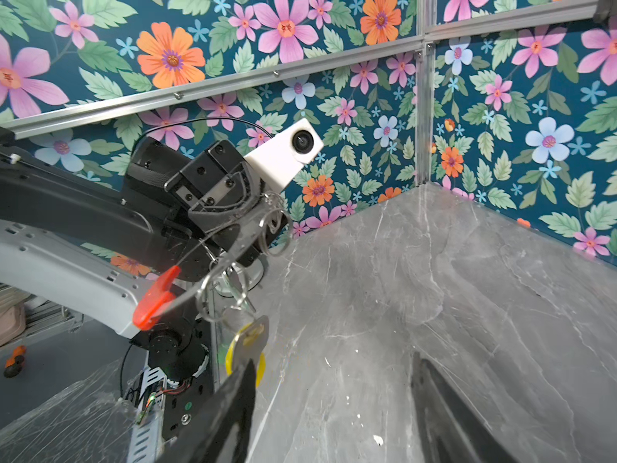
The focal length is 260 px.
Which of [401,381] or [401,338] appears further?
[401,338]

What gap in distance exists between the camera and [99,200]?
296 mm

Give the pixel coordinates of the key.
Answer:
[254, 332]

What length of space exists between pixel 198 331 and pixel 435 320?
1.485 feet

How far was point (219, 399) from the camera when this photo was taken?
82 millimetres

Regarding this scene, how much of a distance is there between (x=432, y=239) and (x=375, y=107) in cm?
39.7

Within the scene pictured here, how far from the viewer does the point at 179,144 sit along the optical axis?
626 millimetres

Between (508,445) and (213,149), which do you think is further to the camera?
(508,445)

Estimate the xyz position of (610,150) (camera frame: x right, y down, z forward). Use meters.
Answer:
(0.538, -0.136, 0.407)

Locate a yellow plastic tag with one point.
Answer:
(229, 355)

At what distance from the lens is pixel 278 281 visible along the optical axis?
61.8 centimetres

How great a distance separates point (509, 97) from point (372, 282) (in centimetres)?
49.8

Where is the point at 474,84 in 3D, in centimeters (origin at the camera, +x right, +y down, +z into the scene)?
(41.7, -34.5, 60.4)

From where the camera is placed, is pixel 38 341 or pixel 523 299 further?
pixel 38 341

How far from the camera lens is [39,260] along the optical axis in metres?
0.324

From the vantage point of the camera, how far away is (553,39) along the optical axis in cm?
43.0

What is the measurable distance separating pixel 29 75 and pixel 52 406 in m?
0.537

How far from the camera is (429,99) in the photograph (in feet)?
2.449

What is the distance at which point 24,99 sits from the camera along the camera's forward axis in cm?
51.3
